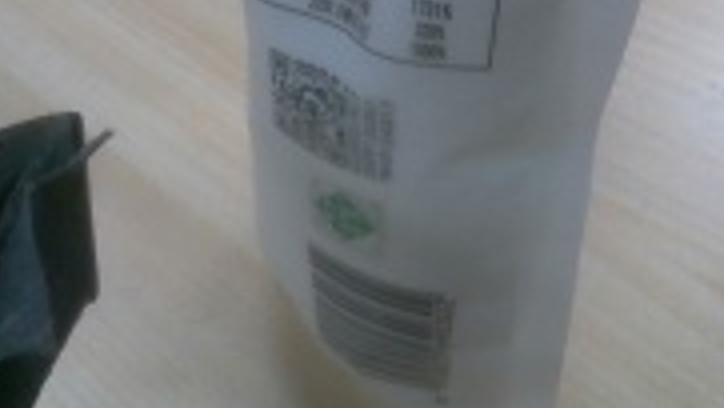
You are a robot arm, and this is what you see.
point (702, 170) camera range (cm)	22.1
point (710, 102) depth from viewpoint (cm)	24.1
point (2, 286) z distance from camera (cm)	7.7
